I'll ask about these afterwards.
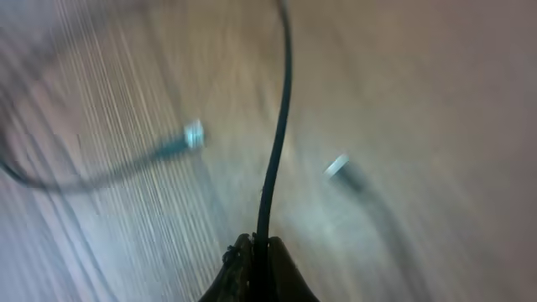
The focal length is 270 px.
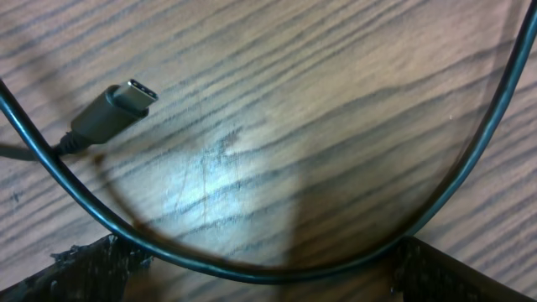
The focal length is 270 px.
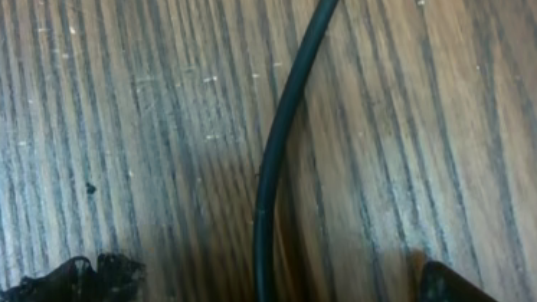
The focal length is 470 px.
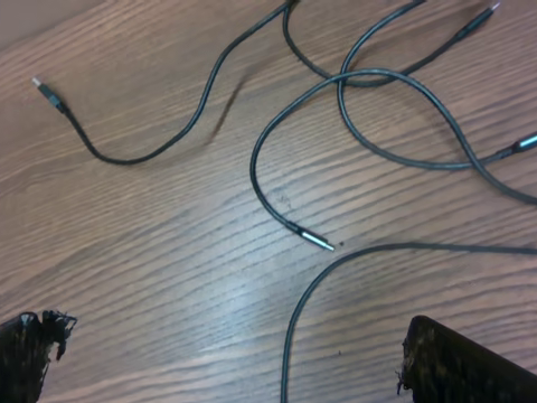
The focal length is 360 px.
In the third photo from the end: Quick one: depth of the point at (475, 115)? Depth: 10.7 cm.
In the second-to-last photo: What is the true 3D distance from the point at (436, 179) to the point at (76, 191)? Roughly 8.0 cm.
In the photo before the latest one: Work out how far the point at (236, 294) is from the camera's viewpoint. Around 10.3 cm.
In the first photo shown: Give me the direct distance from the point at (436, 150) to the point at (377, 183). About 5.7 cm apart.
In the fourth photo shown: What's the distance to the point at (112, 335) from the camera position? Depth: 31.1 cm.
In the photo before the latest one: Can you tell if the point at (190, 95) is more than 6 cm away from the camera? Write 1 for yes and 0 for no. 1
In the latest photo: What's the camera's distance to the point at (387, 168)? Roughly 31.7 cm.
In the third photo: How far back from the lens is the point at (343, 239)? Roughly 10.4 cm from the viewpoint.
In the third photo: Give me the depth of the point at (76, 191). The depth is 10.4 cm.
